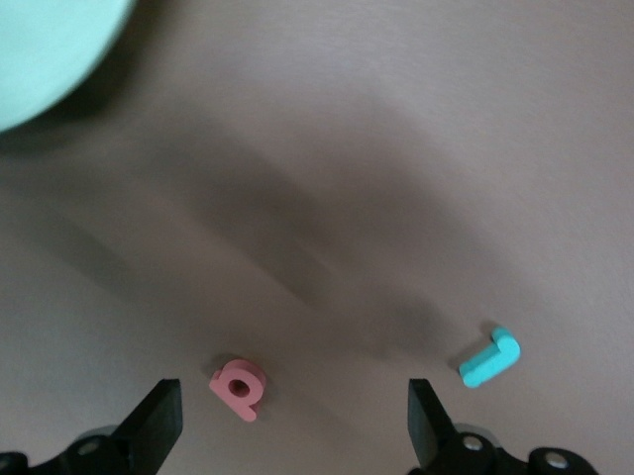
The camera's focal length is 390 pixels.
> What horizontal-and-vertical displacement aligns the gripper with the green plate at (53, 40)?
Slide 8.4cm left and 13.6cm up.
